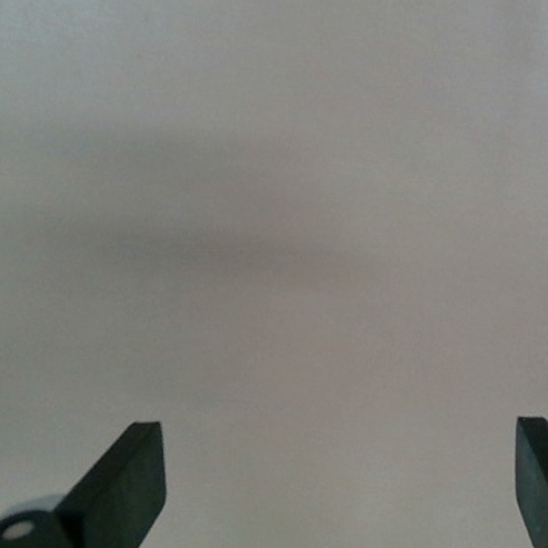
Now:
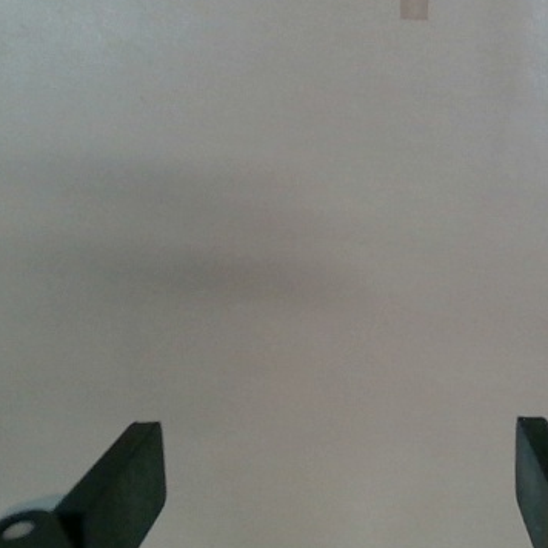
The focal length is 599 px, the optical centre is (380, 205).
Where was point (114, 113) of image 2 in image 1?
[110, 71]
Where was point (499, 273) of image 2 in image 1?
[511, 242]
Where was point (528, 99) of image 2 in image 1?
[545, 59]
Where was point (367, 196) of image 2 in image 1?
[374, 160]
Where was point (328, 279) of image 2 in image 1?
[333, 247]
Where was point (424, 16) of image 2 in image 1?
out of view
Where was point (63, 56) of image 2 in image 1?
[56, 10]
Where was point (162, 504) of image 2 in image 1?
on the gripper
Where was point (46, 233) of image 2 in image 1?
[42, 197]
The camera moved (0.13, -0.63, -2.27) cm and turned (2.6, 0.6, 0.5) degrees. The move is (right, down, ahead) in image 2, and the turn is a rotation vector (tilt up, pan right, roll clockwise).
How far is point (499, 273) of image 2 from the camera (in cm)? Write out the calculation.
In image 1: (511, 242)
Lens distortion: small
Without the rotation = (511, 242) rotated by (-2.6, -0.6, -0.5) degrees = (505, 268)
Disparity in x = 505 - 499 = 6 px, too small to triangulate
Depth ≈ 54.4 cm
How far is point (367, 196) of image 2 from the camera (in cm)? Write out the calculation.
In image 1: (374, 160)
Lens distortion: small
Without the rotation = (374, 160) rotated by (-2.6, -0.6, -0.5) degrees = (367, 187)
Disparity in y = 187 - 196 = -9 px, too small to triangulate
Depth ≈ 53.6 cm
